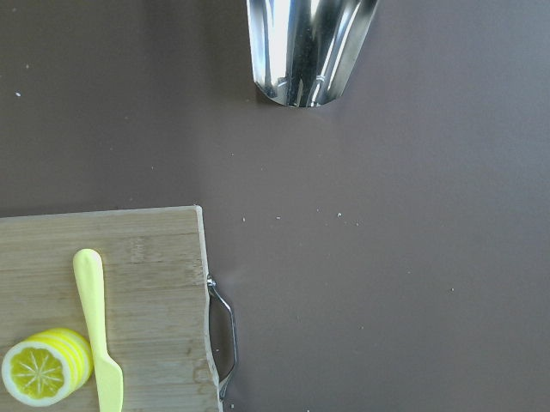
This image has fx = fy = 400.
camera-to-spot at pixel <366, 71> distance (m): 0.315
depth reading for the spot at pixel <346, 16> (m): 0.285
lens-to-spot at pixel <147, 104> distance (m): 0.319
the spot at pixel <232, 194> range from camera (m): 0.332
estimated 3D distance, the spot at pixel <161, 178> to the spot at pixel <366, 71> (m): 0.187
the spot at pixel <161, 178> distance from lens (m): 0.329
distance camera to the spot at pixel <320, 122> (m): 0.322
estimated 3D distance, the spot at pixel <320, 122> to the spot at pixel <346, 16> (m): 0.079
